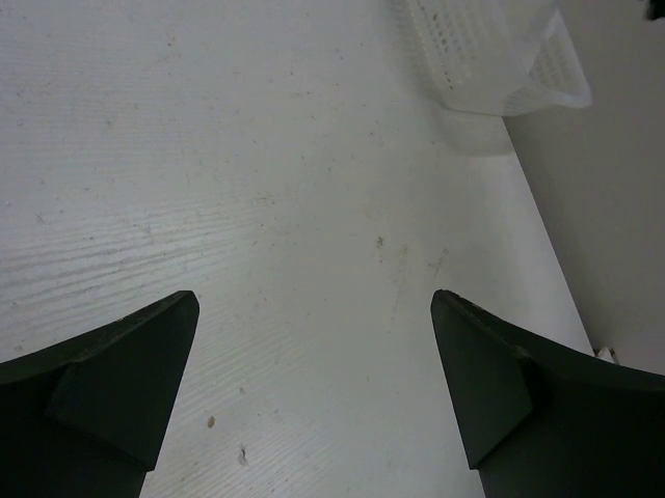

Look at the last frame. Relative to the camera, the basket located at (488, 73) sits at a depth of 0.43m.
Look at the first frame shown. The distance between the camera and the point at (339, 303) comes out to 0.30m.
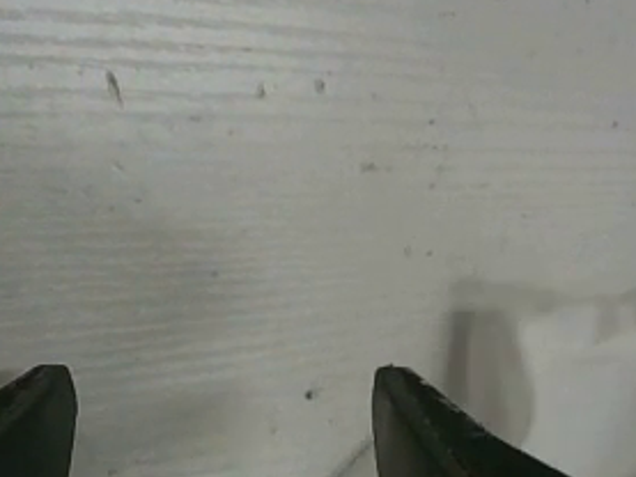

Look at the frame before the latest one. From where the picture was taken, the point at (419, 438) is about 0.32m away.
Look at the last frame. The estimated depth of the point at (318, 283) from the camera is 0.18m.
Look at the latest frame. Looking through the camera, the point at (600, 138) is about 0.23m away.
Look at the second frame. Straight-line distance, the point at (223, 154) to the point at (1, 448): 0.08m.
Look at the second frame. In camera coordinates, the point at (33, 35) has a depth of 0.15m.
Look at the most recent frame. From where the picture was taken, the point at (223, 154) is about 0.17m away.
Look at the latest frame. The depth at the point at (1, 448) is 0.11m.
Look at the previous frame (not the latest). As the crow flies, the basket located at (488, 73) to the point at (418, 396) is 0.34m.
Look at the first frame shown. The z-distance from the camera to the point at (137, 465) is 0.11m.
